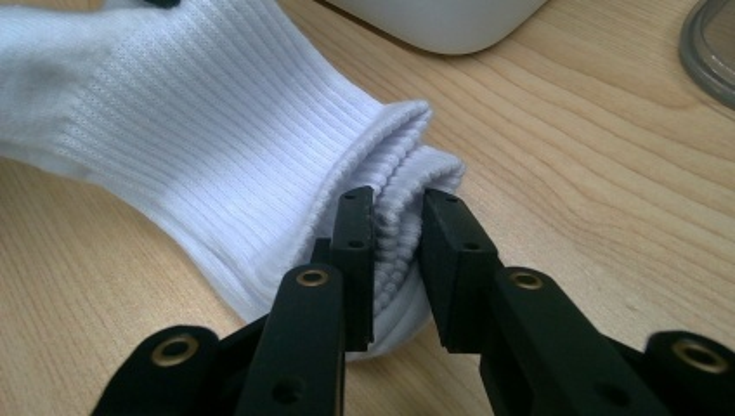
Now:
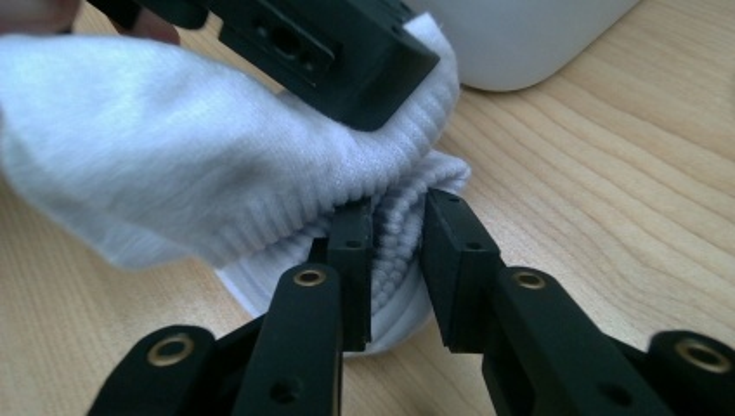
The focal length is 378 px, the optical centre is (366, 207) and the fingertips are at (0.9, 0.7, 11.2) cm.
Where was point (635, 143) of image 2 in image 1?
[581, 95]
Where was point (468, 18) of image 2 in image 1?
out of view
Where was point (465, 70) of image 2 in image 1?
[417, 32]
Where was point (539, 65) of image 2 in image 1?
[491, 28]
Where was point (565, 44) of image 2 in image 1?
[514, 7]
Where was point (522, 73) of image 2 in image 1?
[475, 36]
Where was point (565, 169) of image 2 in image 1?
[520, 122]
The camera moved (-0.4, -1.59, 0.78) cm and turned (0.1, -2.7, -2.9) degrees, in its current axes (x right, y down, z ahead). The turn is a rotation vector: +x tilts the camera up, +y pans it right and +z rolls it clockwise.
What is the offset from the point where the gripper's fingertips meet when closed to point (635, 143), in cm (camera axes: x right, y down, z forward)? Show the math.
In image 1: (581, 95)
Lens distortion: small
With the camera's turn undone = (581, 95) rotated by (-0.1, 2.7, 2.9) degrees = (611, 104)
Shift in y = 104 - 143 = -39 px
Pixels from centre = 104 - 207 = -103 px
Depth = (focal length · move down - pixels from centre · move ahead) / shift = (378 · (-1.59) - (-103) · 0.78) / (-39) = (-601.02 - (-80.34)) / (-39) = -520.68 / (-39) = 13.4 cm
Right of the camera = (x - centre x) · depth / focal length = (635 - 366) · 13.4 / 378 = 9.5 cm
Down from the camera = (y - centre y) · depth / focal length = (143 - 207) · 13.4 / 378 = -2.3 cm
From the fingertips = (right, down, depth) - fingertips = (9.5, -2.3, 13.4) - (0.9, 0.7, 11.2) = (8.6, -3.0, 2.2) cm
Would the fingertips close on that exact spot? no
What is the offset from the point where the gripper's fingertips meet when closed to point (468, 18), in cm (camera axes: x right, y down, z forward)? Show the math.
In image 1: out of view, so can't triangulate
Estimated depth ≈ 12.6 cm
Right of the camera = (x - centre x) · depth / focal length = (468 - 366) · 12.6 / 378 = 3.4 cm
Down from the camera = (y - centre y) · depth / focal length = (18 - 207) · 12.6 / 378 = -6.3 cm
From the fingertips = (right, down, depth) - fingertips = (3.4, -6.3, 12.6) - (0.9, 0.7, 11.2) = (2.5, -7.0, 1.4) cm
Would the fingertips close on that exact spot? no
